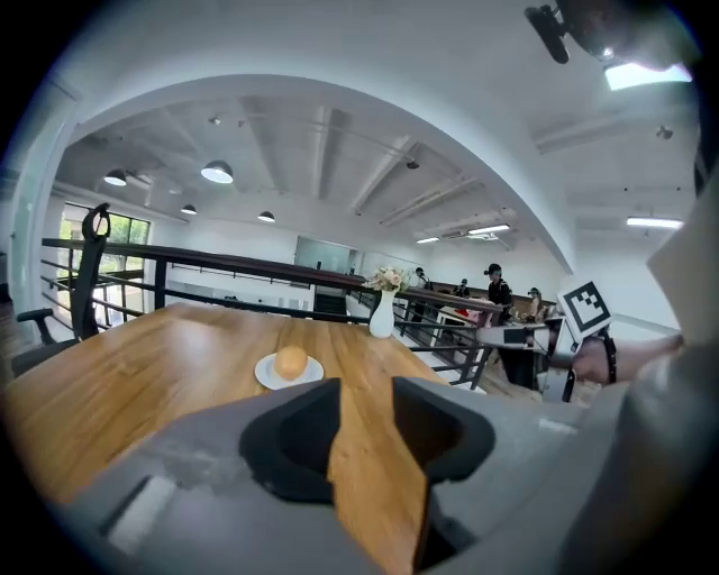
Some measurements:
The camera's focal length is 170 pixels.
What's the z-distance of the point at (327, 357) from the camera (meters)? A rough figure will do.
Its depth is about 0.48 m.
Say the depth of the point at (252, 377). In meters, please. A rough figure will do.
Depth: 0.31 m.
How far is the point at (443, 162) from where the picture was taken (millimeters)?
Somewhere near 2617 mm.
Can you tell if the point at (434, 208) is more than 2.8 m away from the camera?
Yep
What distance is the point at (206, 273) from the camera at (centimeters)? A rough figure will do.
Approximately 413 cm.
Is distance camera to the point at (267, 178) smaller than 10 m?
Yep
